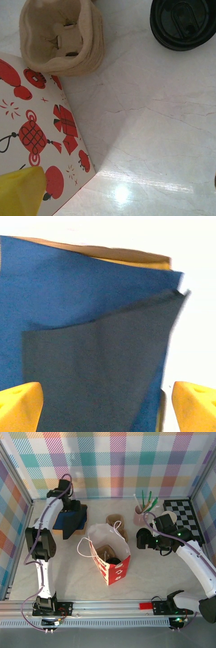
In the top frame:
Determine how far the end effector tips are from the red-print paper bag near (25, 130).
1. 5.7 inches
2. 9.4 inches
1
